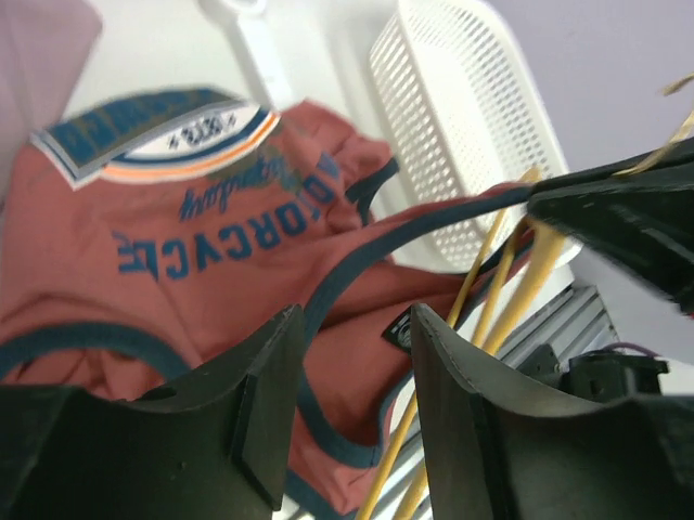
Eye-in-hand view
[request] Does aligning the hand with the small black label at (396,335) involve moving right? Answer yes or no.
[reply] Yes
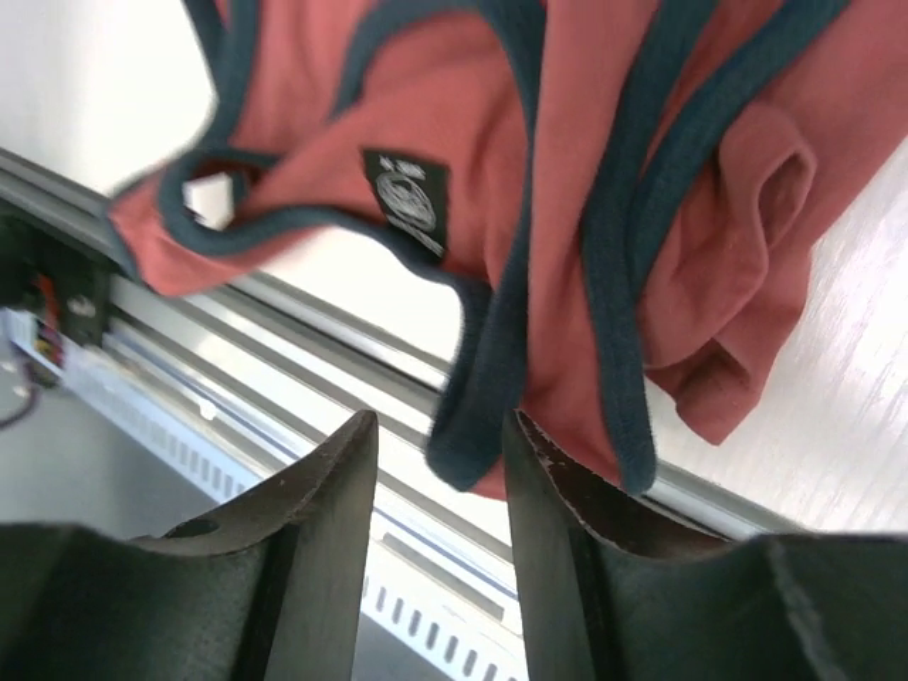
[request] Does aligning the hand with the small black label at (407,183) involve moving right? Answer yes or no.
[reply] No
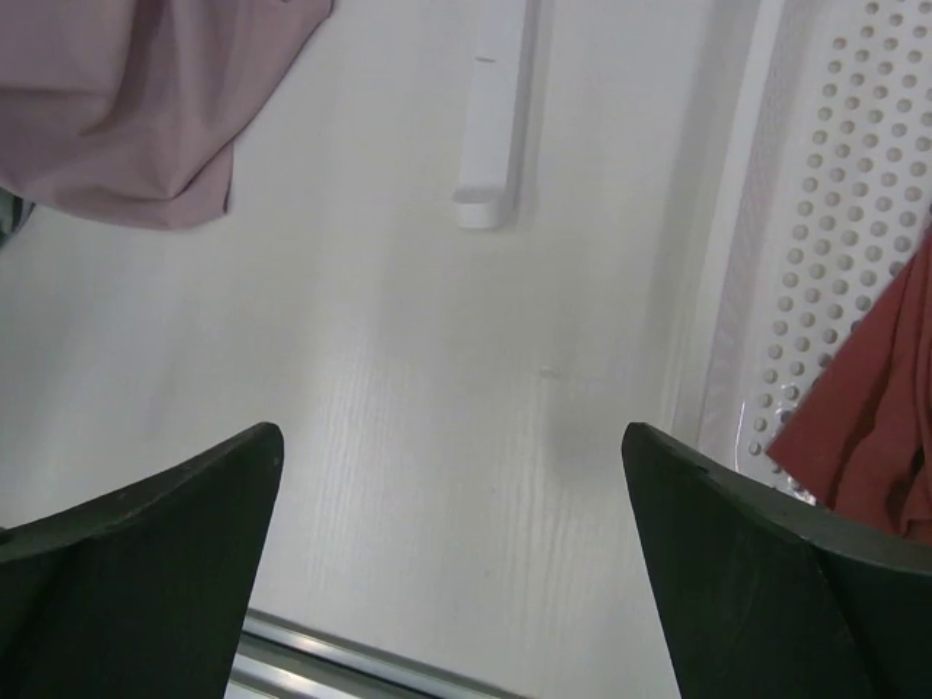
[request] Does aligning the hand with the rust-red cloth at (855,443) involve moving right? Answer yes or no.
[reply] Yes
